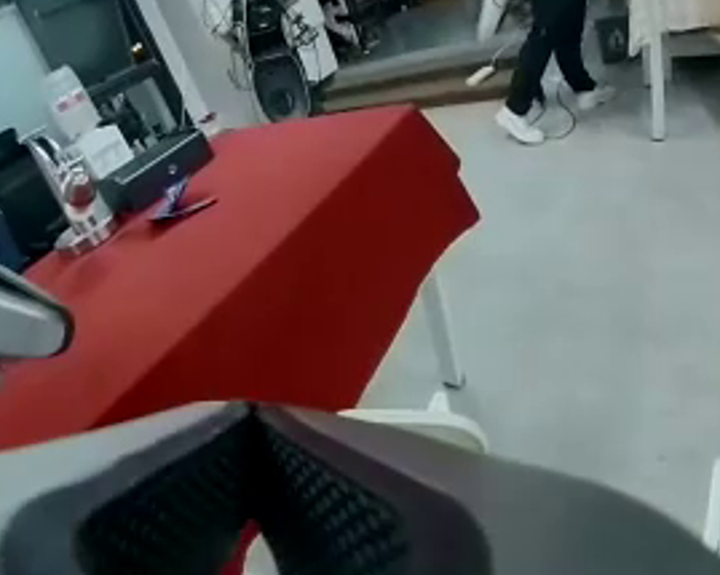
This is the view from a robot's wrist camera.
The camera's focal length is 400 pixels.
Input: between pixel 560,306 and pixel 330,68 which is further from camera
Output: Pixel 330,68.
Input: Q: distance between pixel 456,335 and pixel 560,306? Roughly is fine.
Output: Roughly 0.3m.
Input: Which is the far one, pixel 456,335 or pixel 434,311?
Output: Pixel 456,335.
